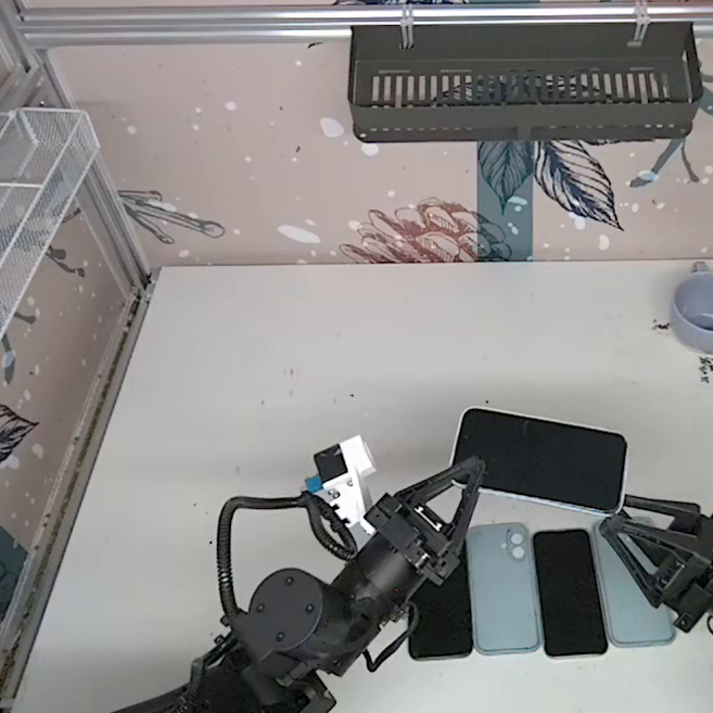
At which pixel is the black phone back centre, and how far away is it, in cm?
(572, 616), 88.4 cm
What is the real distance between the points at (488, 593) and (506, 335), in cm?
40.2
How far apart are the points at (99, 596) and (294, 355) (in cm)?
40.0
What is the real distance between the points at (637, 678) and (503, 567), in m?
0.188
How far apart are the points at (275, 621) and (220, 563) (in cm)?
5.7
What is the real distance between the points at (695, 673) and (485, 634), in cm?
22.8
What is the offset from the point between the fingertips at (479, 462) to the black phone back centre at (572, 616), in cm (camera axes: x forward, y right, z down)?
19.6, 10.6, 20.4
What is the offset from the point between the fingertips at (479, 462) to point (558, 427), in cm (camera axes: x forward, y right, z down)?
1.1, 7.0, -3.0
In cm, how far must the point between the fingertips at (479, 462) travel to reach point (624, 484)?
12.6
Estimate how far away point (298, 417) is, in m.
1.097
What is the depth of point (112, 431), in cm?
107.3
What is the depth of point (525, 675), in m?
0.848
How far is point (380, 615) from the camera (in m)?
0.633
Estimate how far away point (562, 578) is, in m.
0.899
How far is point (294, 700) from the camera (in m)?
0.606
